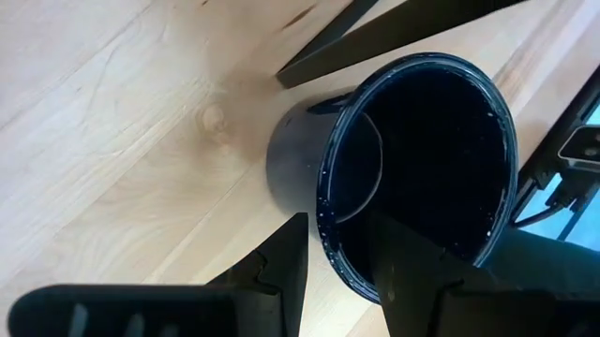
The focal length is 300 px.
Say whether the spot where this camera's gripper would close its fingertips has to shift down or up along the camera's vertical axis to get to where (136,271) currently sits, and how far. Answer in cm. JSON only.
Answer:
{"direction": "down", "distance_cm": 3.6}

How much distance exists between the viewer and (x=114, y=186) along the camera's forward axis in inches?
6.12

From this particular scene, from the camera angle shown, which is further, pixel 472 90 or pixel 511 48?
pixel 511 48

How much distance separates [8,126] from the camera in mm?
135

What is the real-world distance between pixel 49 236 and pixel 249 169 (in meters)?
0.104

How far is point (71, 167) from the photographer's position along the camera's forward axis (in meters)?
0.147

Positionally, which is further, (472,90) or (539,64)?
(539,64)

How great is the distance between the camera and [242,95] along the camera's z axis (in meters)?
0.174

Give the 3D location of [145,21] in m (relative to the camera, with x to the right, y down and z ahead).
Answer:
(-0.078, -0.075, 0.149)

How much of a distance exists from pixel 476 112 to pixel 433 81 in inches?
1.03

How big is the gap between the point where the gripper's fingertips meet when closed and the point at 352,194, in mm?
89

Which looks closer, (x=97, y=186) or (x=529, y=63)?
(x=97, y=186)

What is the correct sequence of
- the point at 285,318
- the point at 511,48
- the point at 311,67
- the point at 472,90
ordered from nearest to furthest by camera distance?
the point at 285,318
the point at 472,90
the point at 311,67
the point at 511,48

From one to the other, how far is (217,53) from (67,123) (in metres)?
0.081

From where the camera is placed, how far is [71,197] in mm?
148

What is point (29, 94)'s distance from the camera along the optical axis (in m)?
0.136

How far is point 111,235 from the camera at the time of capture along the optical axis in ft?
0.515

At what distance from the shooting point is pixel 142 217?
16.2cm

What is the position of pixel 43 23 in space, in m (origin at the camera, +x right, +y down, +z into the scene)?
(-0.116, -0.066, 0.134)

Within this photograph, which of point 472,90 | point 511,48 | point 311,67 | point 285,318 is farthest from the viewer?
point 511,48

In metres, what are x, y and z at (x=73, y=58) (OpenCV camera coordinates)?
(-0.107, -0.053, 0.141)

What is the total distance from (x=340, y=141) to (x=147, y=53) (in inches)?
4.60

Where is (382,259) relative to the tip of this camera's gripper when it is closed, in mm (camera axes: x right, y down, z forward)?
(12, 5, -28)

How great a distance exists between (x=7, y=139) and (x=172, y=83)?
7.5cm

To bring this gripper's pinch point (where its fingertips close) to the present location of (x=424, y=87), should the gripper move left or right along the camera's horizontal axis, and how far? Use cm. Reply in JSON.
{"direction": "right", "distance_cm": 4.5}

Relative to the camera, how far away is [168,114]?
6.32 inches

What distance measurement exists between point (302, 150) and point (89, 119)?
0.115 metres
